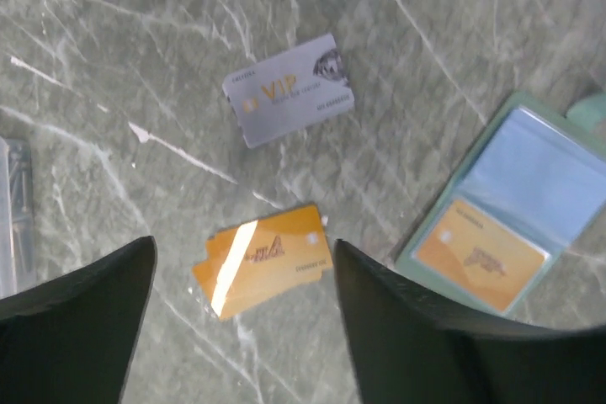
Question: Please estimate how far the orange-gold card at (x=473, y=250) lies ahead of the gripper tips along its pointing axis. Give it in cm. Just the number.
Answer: 6.9

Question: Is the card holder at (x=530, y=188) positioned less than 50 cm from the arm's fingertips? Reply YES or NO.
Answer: YES.

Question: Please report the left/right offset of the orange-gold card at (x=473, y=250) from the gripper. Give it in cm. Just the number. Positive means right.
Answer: 17.2

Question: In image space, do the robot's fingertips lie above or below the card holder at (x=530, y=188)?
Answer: Below.

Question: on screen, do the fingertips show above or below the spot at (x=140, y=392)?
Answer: Above.

